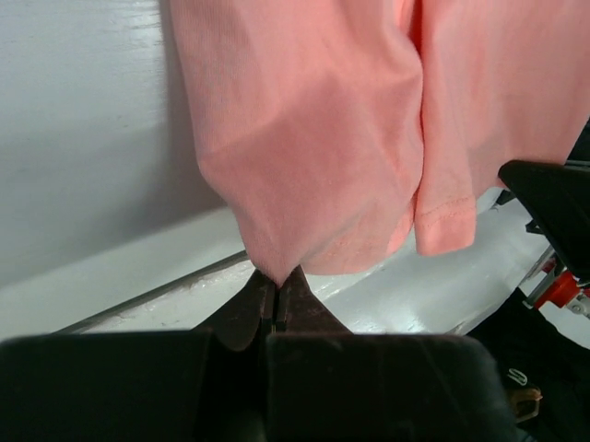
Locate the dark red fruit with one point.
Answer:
no dark red fruit visible
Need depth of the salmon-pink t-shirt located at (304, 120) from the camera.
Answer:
14 centimeters
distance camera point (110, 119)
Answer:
11 centimeters
